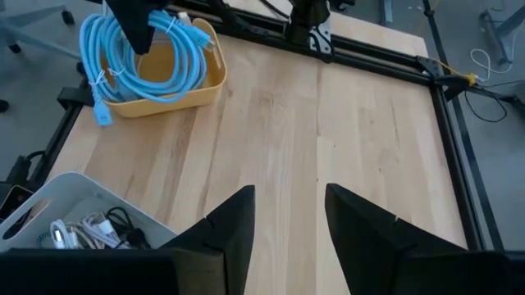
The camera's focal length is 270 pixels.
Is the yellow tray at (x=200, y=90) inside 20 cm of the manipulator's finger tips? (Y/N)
N
